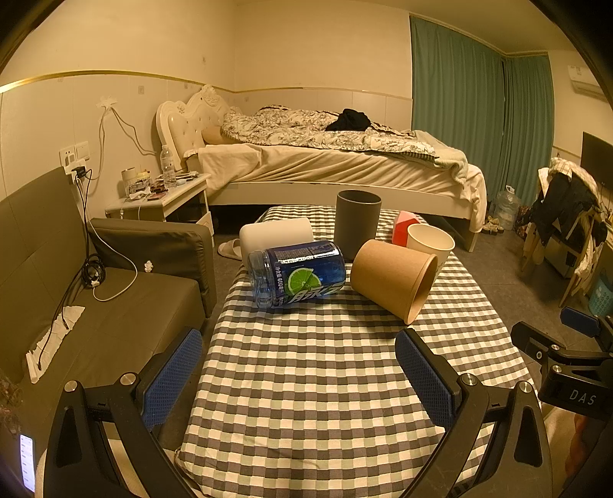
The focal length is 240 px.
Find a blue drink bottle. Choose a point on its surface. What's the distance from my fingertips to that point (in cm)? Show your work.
Where the fingertips would meet: at (297, 323), depth: about 13.1 cm
Blue drink bottle: at (290, 274), depth: about 25.9 cm
Ahead = object depth - fingertip depth = 25.9 - 13.1 = 12.8 cm
Right of the fingertips: about -0.8 cm
Down from the fingertips: about -2.2 cm
Straight-line distance = sqrt(ahead^2 + right^2 + down^2) = sqrt(12.8^2 + (-0.8)^2 + (-2.2)^2) = 13.0 cm
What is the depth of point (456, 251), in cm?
140.7
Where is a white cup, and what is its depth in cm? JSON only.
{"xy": [431, 239], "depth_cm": 30.5}
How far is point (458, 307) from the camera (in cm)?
27.8
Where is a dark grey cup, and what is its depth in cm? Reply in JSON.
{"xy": [358, 208], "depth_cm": 32.6}
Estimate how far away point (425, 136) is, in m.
1.71
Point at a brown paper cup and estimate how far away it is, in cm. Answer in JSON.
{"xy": [392, 275], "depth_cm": 24.2}
